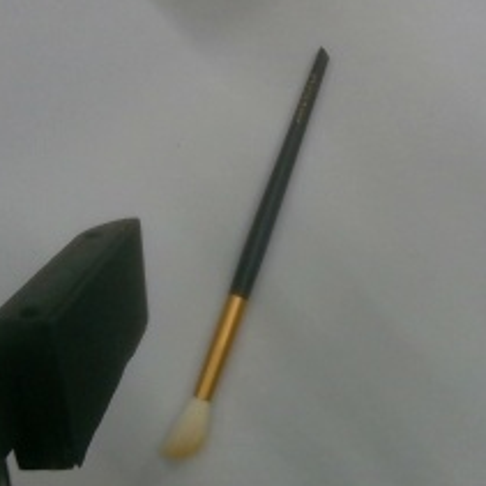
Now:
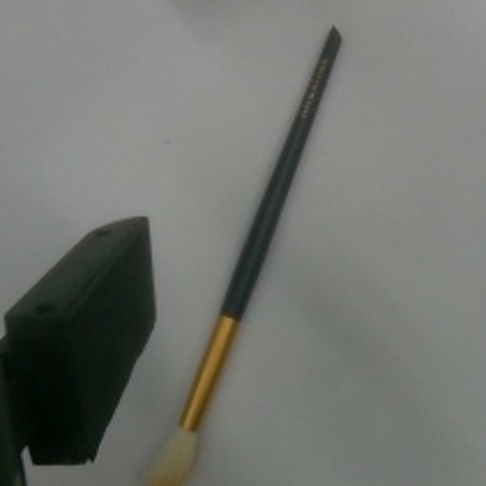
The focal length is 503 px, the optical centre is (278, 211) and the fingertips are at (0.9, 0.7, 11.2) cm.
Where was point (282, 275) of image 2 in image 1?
[283, 263]
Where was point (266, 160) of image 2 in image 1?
[264, 162]
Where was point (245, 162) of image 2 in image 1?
[246, 164]
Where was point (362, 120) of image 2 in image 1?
[350, 128]
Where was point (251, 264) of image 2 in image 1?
[255, 251]
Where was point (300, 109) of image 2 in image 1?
[293, 118]
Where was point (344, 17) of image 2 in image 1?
[332, 39]
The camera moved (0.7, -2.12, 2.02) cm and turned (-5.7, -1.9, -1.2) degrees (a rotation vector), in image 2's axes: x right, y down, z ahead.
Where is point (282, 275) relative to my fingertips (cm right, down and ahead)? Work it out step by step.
In image 1: (283, 263)
Lens distortion: small
Without the rotation = (283, 263) rotated by (5.7, 1.9, 1.2) degrees = (299, 213)
Shift in y = 213 − 275 = -62 px
Pixels from centre = 213 − 211 = 2 px
Depth = (focal length × move down − pixels from centre × move ahead) ÷ shift = (503 × (-2.12) − 2 × 2.02) ÷ (-62) = (-1066.36 − 4.04) ÷ (-62) = -1070.4 ÷ (-62) = 17.3 cm
Right of the camera = (x − centre x) × depth ÷ focal length = (282 − 278) × 17.3 ÷ 503 = 0.1 cm
Down from the camera = (y − centre y) × depth ÷ focal length = (275 − 211) × 17.3 ÷ 503 = 2.2 cm
Offset = (right, down, depth) − fingertips = (0.1, 2.2, 17.3) − (0.9, 0.7, 11.2) = (-0.8, 1.5, 6.1) cm
Would the fingertips close on that exact spot? no
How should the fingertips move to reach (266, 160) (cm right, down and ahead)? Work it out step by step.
In image 1: (264, 162)
Lens distortion: small
Without the rotation = (264, 162) rotated by (5.7, 1.9, 1.2) degrees = (282, 111)
Shift in y = 111 − 160 = -49 px
Pixels from centre = 111 − 211 = -100 px
Depth = (focal length × move down − pixels from centre × move ahead) ÷ shift = (503 × (-2.12) − (-100) × 2.02) ÷ (-49) = (-1066.36 − (-202)) ÷ (-49) = -864.36 ÷ (-49) = 17.6 cm
Right of the camera = (x − centre x) × depth ÷ focal length = (266 − 278) × 17.6 ÷ 503 = -0.4 cm
Down from the camera = (y − centre y) × depth ÷ focal length = (160 − 211) × 17.6 ÷ 503 = -1.8 cm
Offset = (right, down, depth) − fingertips = (-0.4, -1.8, 17.6) − (0.9, 0.7, 11.2) = (-1.3, -2.5, 6.4) cm
Would the fingertips close on that exact spot? no
